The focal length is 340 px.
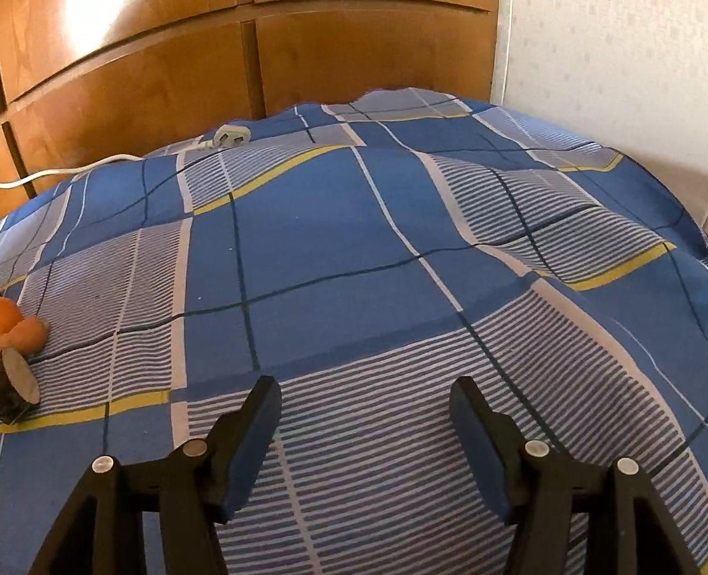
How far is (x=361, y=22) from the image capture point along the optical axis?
355 mm

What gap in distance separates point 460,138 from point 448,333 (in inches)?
10.29

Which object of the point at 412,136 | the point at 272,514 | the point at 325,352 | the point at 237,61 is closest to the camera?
the point at 272,514

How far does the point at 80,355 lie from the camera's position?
0.138m

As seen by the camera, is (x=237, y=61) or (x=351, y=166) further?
(x=237, y=61)

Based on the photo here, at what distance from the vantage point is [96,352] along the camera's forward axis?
0.459 ft

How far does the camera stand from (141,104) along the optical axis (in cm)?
33.0

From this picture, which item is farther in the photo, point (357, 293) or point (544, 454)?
point (357, 293)

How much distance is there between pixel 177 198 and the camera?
240mm

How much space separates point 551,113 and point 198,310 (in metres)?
0.515

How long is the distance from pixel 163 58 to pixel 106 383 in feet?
1.315

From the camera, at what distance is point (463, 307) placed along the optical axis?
155 mm

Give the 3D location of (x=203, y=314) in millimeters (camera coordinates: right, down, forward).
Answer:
(-76, 13, 158)

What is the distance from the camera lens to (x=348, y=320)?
15.3cm

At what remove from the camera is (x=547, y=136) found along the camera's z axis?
33.3cm

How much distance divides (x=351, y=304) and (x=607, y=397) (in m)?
0.121

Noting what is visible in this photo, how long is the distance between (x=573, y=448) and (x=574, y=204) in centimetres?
15.2

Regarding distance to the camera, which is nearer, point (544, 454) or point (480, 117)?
point (544, 454)

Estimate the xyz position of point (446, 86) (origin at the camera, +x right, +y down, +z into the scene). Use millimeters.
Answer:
(147, -327, 459)

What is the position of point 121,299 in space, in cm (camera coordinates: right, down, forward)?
(-14.2, 0.7, 16.8)

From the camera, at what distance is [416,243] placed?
0.634ft

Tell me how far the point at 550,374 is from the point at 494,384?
0.025m

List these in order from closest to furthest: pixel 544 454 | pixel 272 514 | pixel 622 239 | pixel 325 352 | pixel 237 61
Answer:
pixel 544 454 < pixel 272 514 < pixel 325 352 < pixel 622 239 < pixel 237 61
